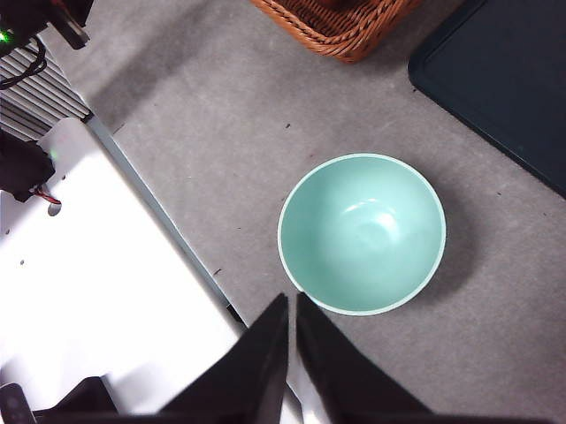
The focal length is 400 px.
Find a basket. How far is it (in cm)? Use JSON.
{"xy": [352, 34], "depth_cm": 32.3}
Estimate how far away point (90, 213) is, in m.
0.44
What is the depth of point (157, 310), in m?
0.38
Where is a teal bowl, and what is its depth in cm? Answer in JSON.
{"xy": [363, 229], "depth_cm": 33.1}
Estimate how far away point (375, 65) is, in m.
0.38
